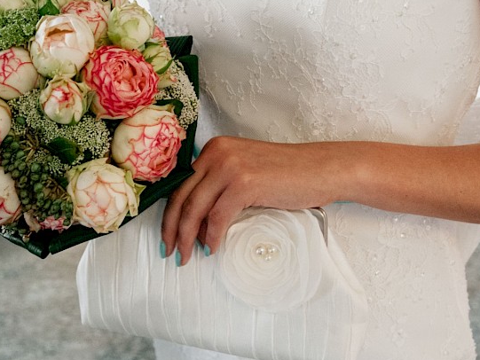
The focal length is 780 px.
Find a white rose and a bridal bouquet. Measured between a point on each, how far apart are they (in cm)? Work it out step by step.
White rose: pixel (271, 259), depth ≈ 65.0 cm
Bridal bouquet: pixel (61, 108), depth ≈ 54.5 cm
Gap in the image plane ≈ 19.2 cm
Depth gap = 65.0 - 54.5 = 10.5 cm
Straight-line distance = √(gap in the image plane² + depth gap²) = √(19.2² + 10.5²) = 21.9 cm
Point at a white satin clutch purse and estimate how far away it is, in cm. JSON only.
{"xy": [232, 291], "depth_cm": 66.1}
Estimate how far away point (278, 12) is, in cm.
70.3
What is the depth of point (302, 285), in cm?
64.6
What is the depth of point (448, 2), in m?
0.68
